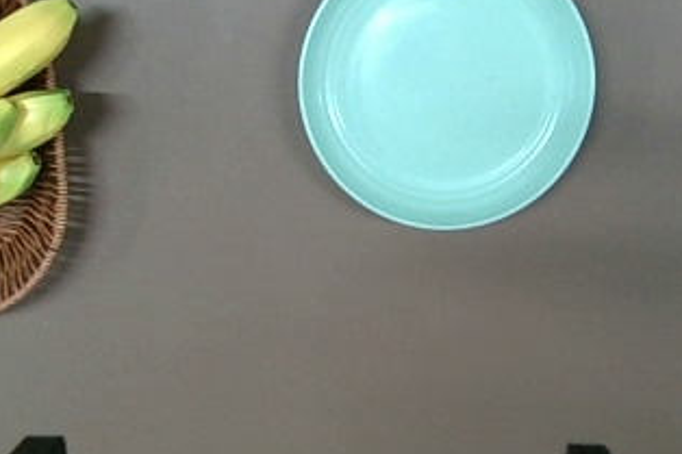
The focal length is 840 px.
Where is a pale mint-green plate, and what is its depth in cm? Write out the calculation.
Position in the image: (446, 61)
Edges: (316, 146), (578, 15)
Size in the image = √((578 − 316)² + (146 − 15)²) = 293 px
Real size ≈ 19.7 cm
Depth = focal length × real size ÷ size in the image = 840 × 19.7 ÷ 293 = 56.5 cm
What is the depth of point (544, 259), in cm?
61.1
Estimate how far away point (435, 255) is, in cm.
61.4
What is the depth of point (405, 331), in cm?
62.7
